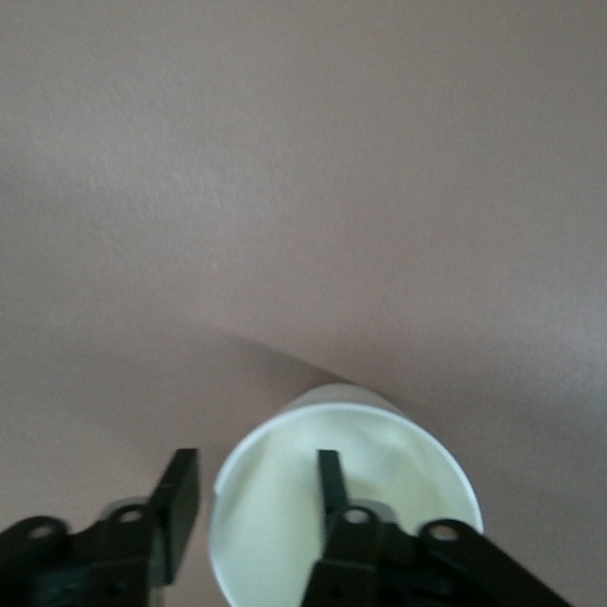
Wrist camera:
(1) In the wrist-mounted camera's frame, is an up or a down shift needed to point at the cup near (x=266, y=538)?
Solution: down
